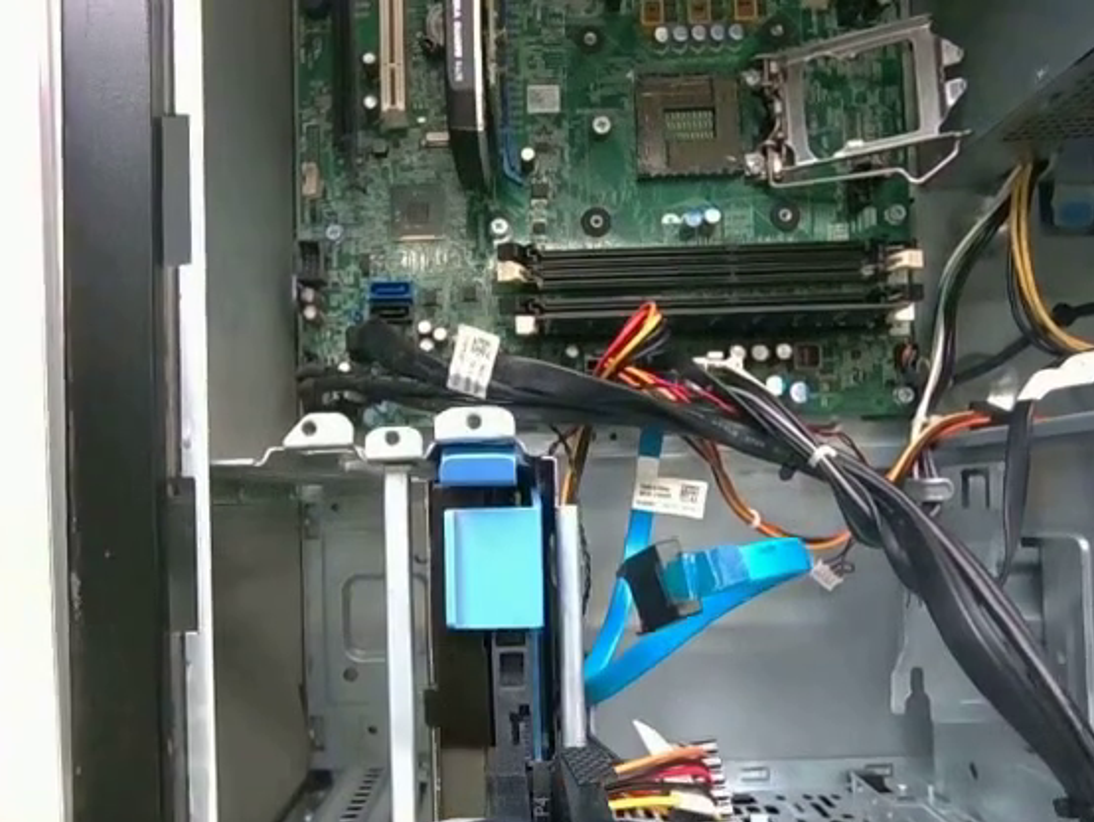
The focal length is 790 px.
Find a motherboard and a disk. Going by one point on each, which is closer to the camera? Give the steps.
Motherboard: pixel (656, 161), depth ≈ 31.1 cm
Disk: pixel (492, 593), depth ≈ 17.0 cm
Comparison: 17.0 < 31.1
Answer: disk
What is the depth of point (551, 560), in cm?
18.2
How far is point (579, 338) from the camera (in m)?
0.31
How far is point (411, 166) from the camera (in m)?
0.32
